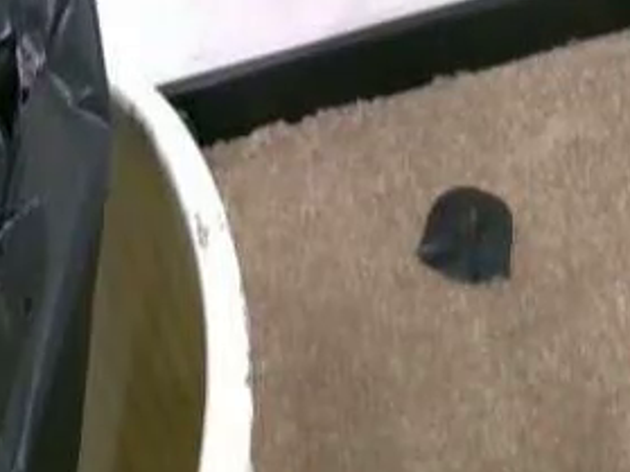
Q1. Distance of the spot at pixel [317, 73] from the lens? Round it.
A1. Estimated at 57cm.

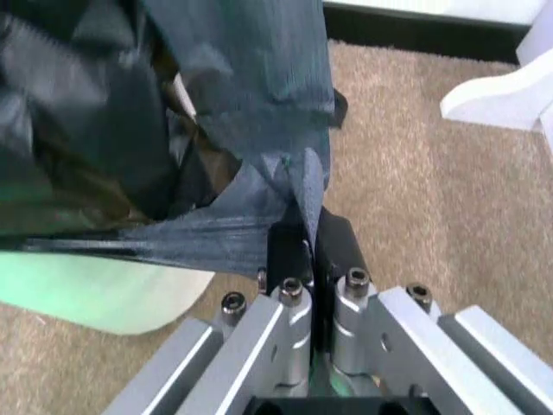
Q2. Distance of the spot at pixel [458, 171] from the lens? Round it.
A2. Estimated at 41cm.

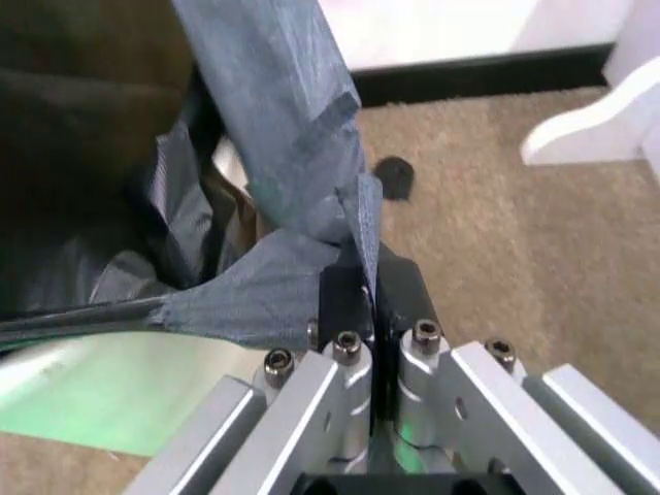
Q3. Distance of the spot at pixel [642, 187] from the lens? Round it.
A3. Estimated at 43cm.

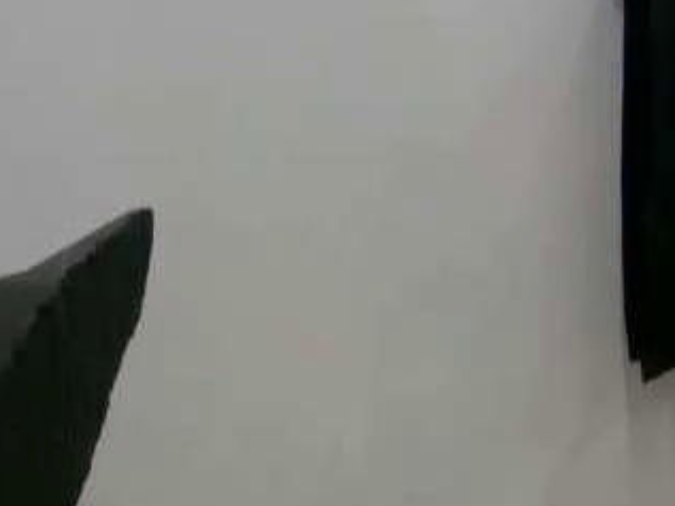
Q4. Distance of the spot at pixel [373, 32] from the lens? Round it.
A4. Estimated at 47cm.

